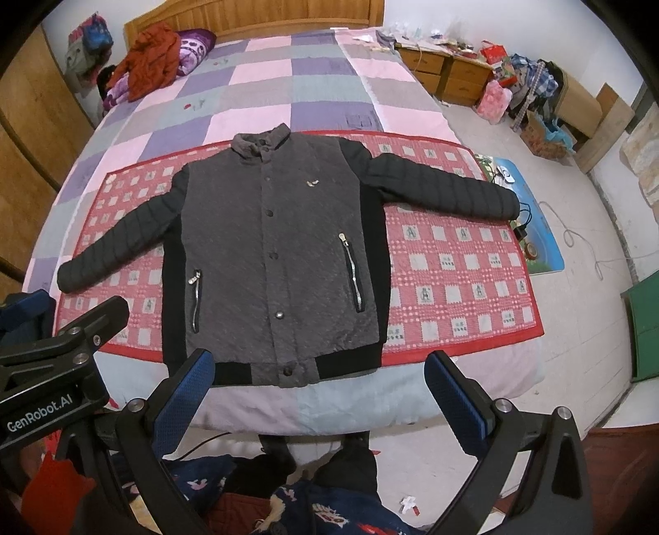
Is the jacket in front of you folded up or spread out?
It is spread out flat with its sleeves stretched to the sides.

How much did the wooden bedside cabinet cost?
I can't tell its price from the photo.

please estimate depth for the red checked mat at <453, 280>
0.505 metres or so.

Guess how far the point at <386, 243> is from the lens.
Estimated at 0.514 metres.

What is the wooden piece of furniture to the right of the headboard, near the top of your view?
It is a small wooden cabinet with drawers and things piled on top.

